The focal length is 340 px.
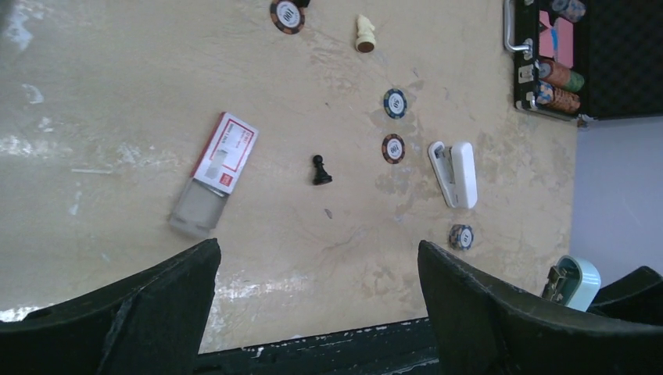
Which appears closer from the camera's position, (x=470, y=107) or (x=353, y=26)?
(x=353, y=26)

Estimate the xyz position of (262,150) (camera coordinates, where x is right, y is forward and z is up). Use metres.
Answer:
(-0.076, 0.342, 0.041)

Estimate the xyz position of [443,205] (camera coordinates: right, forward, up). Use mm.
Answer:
(161, 507, -23)

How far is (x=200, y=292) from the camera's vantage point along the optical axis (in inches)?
4.92

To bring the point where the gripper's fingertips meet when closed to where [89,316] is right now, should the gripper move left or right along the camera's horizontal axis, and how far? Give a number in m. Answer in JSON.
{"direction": "left", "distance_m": 0.043}

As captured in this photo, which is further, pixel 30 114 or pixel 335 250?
pixel 335 250

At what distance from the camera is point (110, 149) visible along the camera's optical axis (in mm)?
269

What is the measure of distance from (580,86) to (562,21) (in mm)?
135

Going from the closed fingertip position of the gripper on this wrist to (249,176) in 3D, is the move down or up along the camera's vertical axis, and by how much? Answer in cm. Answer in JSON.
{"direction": "up", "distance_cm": 3.9}

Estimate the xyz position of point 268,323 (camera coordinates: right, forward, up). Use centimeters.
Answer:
(-7.2, 35.1, -13.9)

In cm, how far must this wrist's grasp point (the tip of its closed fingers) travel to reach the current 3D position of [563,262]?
19.9

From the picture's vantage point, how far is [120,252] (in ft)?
0.903

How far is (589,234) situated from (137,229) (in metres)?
0.886

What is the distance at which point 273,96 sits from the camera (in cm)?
34.8

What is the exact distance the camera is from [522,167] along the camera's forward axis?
2.093 feet

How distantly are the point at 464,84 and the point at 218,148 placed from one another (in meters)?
0.405

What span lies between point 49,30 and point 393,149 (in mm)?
353

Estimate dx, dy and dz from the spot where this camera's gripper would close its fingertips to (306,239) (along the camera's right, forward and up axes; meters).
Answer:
(-0.026, 0.226, -0.030)

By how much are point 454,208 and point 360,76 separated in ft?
0.832

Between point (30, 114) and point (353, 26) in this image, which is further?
point (353, 26)

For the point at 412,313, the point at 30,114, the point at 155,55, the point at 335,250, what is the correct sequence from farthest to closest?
the point at 412,313
the point at 335,250
the point at 155,55
the point at 30,114

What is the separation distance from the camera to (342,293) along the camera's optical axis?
15.90 inches

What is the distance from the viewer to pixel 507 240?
2.002 ft

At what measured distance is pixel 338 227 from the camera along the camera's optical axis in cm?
39.8

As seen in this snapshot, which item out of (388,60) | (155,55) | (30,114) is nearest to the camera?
(30,114)

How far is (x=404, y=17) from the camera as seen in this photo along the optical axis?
1.484ft

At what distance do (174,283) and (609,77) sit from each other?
34.89 inches
